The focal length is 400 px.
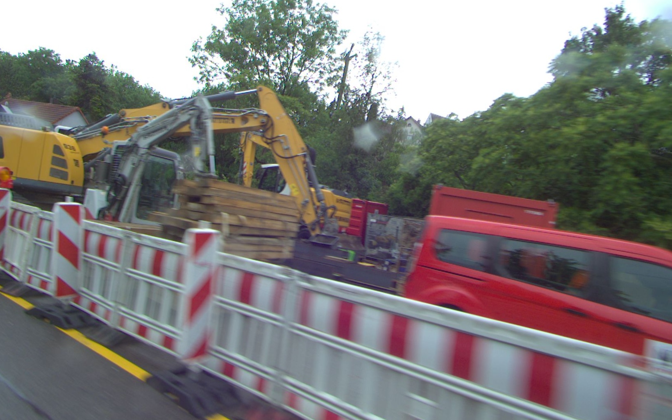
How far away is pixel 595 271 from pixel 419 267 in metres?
1.94

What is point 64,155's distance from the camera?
10.5 m

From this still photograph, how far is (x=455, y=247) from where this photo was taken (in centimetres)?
670

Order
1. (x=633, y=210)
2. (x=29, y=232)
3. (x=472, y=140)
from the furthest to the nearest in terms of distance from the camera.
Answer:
(x=472, y=140)
(x=633, y=210)
(x=29, y=232)

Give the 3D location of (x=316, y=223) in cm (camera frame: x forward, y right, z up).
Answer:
(1161, -57, -37)

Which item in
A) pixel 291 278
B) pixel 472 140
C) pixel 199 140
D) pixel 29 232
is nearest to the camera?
pixel 29 232

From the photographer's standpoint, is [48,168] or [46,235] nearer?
[46,235]

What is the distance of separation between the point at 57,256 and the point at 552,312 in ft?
17.8

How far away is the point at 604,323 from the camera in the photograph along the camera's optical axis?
13.8 feet

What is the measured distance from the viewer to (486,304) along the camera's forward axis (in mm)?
4810

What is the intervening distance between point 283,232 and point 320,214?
201 inches

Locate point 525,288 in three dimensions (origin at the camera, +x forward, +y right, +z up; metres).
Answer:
(4.63, 2.14, -0.86)

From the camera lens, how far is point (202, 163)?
278 inches

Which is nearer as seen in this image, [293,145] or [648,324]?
[648,324]

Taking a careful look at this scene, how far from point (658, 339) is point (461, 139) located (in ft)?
41.9

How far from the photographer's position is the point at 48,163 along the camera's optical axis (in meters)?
10.3

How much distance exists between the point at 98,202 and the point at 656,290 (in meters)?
8.76

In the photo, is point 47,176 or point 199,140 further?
point 47,176

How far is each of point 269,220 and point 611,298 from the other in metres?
4.36

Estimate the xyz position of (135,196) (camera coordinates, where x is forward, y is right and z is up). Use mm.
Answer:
(7544, -3807, 241)

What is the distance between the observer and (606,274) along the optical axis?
4.30 m

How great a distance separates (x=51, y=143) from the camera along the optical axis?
1028 cm

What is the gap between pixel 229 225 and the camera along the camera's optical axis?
536 cm
